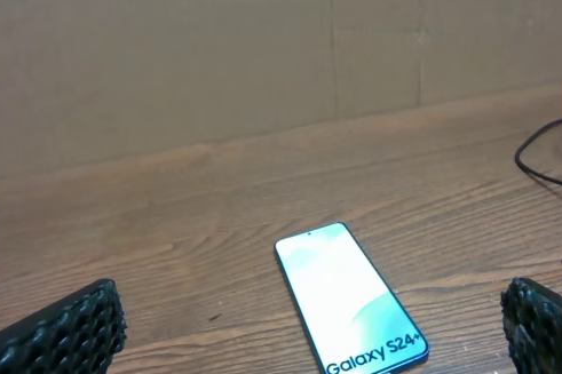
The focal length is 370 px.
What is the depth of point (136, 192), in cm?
49.4
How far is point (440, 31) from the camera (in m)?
0.60
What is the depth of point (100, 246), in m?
0.40
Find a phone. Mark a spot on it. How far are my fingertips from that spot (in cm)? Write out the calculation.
Where the fingertips would meet: pixel (297, 300), depth ≈ 9.5 cm
Phone: pixel (366, 339), depth ≈ 26.0 cm
Forward = object depth - fingertip depth = 26.0 - 9.5 = 16.5 cm
Right of the fingertips ≈ 4.7 cm
Down from the fingertips ≈ 8.6 cm
Distance = √(forward² + right² + down²) = √(16.5² + 4.7² + 8.6²) = 19.2 cm
